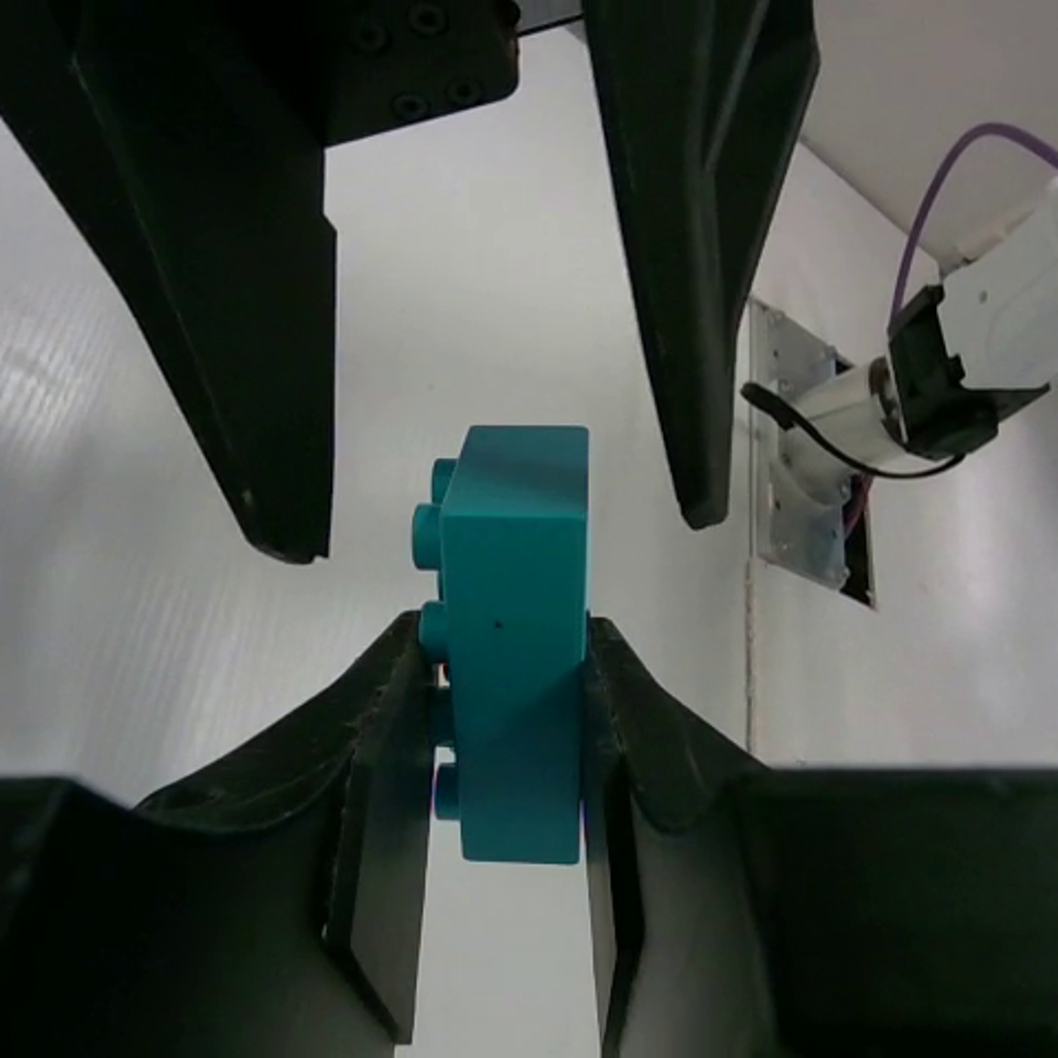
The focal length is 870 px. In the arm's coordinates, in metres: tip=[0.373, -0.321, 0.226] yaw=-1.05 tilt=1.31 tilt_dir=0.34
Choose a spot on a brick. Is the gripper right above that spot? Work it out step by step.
Brick: pixel (519, 640)
Spot straight below the gripper: (199, 765)
Error right in the picture ≈ -0.013 m (measured in the arm's xy plane; from this camera angle, the point appears right of the landing spot)
Error up in the picture ≈ -0.007 m (measured in the arm's xy plane; from this camera angle, the point appears above the landing spot)
Picture right, in the arm's axes = (cos(yaw), sin(yaw)) = (cos(-1.05), sin(-1.05)) = (0.498, -0.867)
Picture up, in the arm's axes = (-sin(yaw), cos(yaw)) = (0.867, 0.498)
Move = error right · picture right + error up · picture up = -0.013 · (0.498, -0.867) + (-0.007) · (0.867, 0.498) = (-0.013, 0.008) m
Target = tip + move = (0.373, -0.321) + (-0.013, 0.008) = (0.360, -0.313) m
Length of the move = √((-0.013)² + 0.008²) = 0.015 m
Lined up (within 0.02 m)? 0.015 < 0.02, so yes
